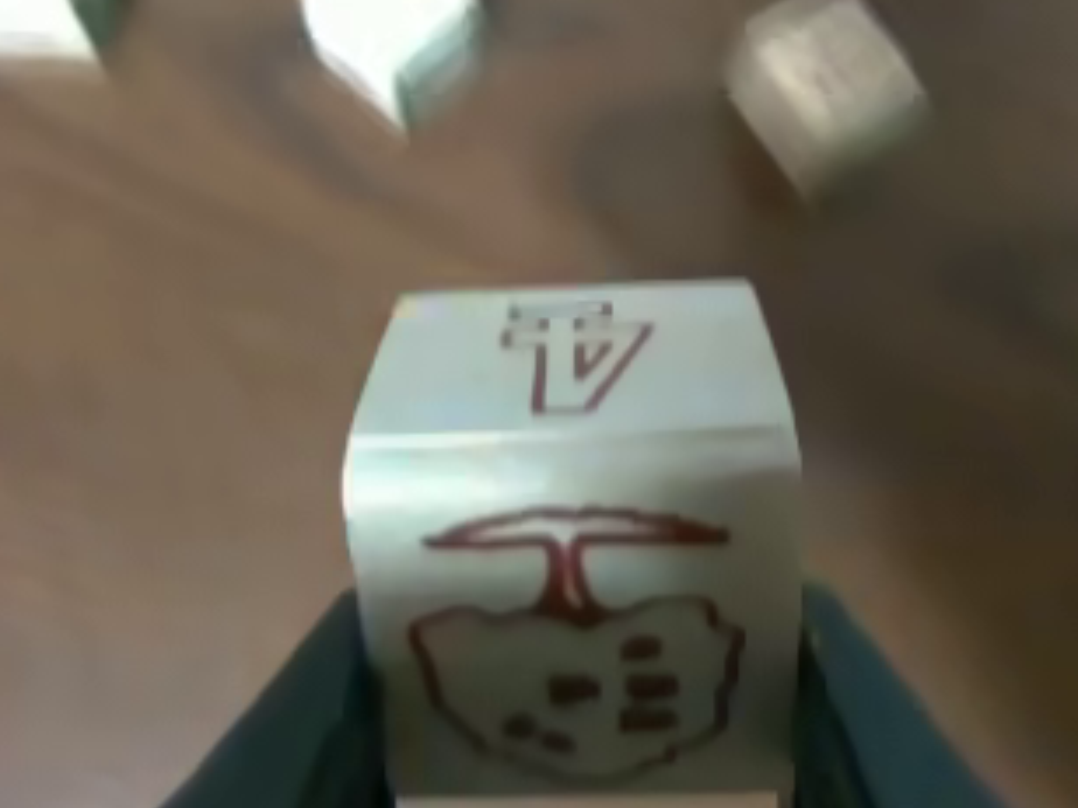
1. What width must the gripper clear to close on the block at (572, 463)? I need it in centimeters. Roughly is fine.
~3cm
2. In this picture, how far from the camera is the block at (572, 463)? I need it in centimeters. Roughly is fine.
~8cm
